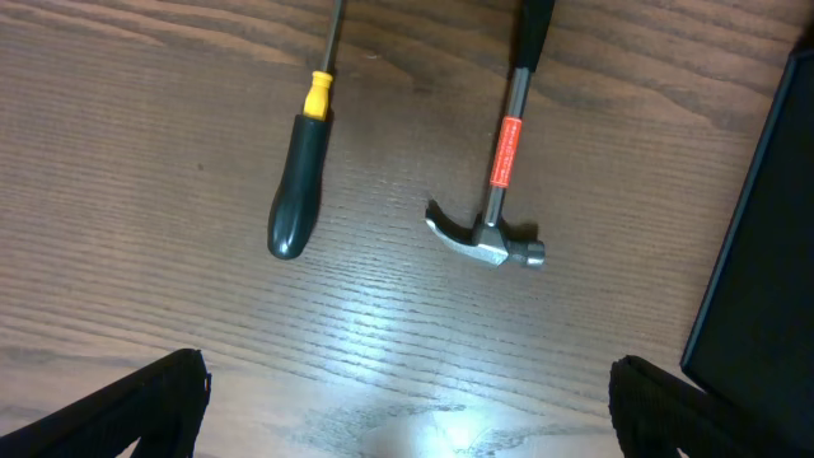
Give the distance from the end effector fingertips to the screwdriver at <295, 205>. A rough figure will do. Approximately 14 centimetres.
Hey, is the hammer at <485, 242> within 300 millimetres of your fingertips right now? Yes.
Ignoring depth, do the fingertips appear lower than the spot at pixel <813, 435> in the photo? No.
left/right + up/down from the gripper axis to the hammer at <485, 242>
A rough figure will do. Right: 4 centimetres, down: 3 centimetres.
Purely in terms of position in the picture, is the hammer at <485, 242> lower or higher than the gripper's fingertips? Higher.
